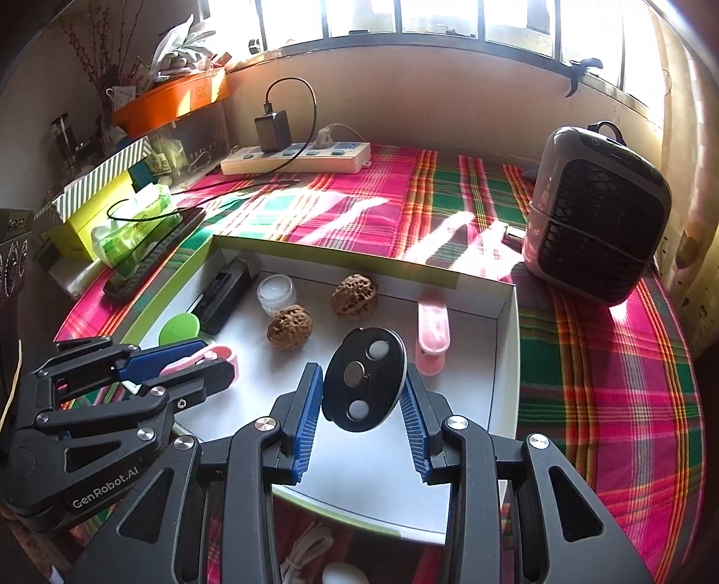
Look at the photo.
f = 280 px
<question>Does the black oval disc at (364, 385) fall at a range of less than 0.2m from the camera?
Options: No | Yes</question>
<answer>Yes</answer>
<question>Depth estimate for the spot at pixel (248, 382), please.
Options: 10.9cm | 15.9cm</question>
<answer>15.9cm</answer>
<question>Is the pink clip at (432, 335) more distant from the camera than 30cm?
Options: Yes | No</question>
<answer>No</answer>
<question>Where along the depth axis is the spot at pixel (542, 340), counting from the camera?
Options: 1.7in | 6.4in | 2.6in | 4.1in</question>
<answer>6.4in</answer>
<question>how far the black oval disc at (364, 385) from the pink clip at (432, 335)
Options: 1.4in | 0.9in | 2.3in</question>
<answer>2.3in</answer>
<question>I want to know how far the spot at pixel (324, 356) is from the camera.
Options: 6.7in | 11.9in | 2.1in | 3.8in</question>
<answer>6.7in</answer>
